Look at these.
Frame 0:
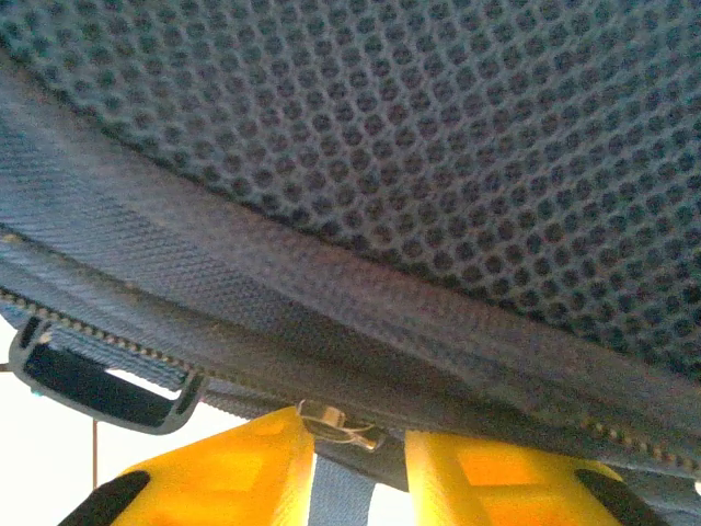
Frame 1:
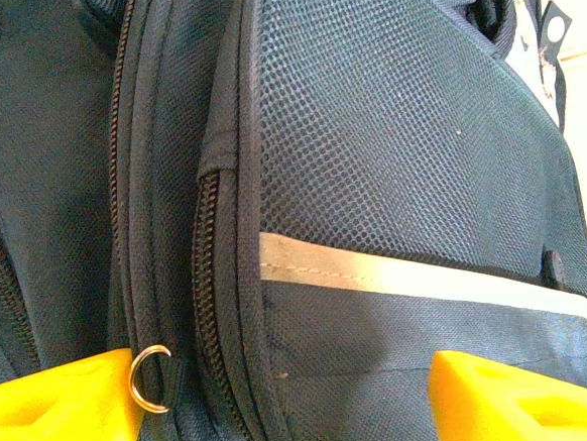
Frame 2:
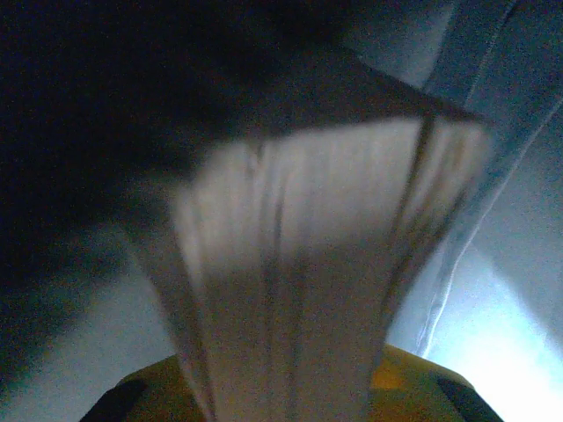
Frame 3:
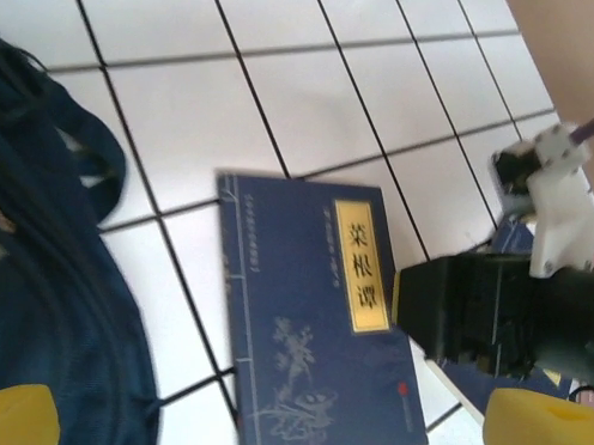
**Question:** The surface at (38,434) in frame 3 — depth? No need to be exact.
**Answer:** 84 mm

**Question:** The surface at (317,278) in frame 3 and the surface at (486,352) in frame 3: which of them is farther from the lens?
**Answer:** The surface at (317,278) in frame 3

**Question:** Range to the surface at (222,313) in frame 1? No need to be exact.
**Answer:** 79 mm

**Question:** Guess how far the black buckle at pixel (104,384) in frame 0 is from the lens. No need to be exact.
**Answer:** 96 mm

